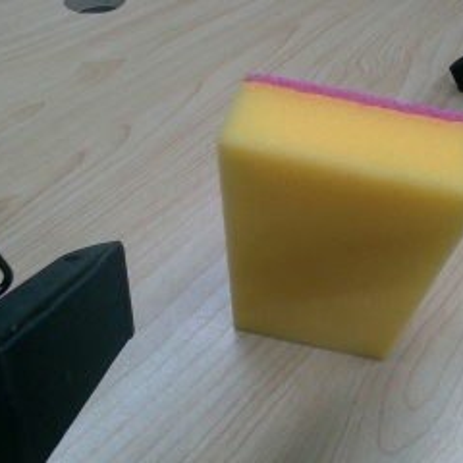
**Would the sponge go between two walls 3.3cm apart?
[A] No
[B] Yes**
A

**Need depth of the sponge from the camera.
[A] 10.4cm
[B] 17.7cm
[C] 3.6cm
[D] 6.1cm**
A

